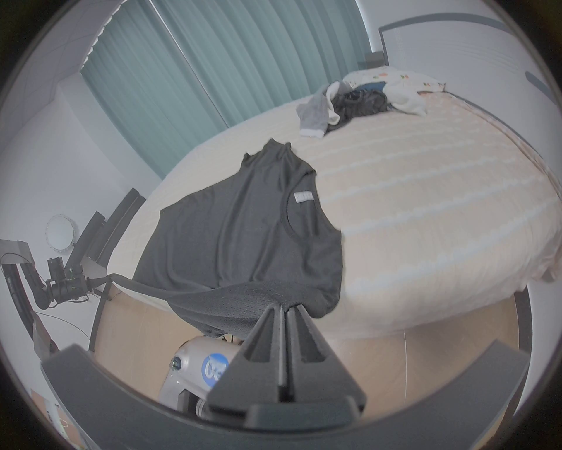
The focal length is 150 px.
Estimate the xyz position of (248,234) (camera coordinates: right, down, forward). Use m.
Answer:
(-0.059, 0.018, 0.276)

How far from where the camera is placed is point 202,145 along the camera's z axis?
1.334 m

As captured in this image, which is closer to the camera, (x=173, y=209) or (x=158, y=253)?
(x=158, y=253)

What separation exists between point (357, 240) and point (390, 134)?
1.090 feet

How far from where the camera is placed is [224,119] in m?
1.483

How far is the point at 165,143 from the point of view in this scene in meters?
1.695

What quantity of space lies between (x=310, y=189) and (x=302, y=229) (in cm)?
9.3

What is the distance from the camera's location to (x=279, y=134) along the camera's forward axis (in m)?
0.561

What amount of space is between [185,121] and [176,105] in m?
0.245

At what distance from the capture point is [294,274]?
0.197 m

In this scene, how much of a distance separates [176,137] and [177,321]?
215.5 centimetres

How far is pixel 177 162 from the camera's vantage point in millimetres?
1954

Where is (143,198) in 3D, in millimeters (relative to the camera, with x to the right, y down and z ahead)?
(-2130, -419, 1832)

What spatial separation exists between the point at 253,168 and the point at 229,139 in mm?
665

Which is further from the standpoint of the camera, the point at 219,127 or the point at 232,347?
the point at 219,127

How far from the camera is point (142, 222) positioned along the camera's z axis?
2.141ft

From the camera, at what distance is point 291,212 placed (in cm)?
26.6

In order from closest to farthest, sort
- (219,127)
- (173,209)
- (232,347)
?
(232,347) < (173,209) < (219,127)

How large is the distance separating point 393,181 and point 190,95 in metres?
2.111

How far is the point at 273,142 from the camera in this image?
0.478 meters

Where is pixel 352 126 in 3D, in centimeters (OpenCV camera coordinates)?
(22.7, -31.1, 39.9)

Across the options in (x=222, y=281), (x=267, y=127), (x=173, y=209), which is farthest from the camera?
(x=267, y=127)

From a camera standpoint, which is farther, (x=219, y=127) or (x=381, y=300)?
(x=219, y=127)
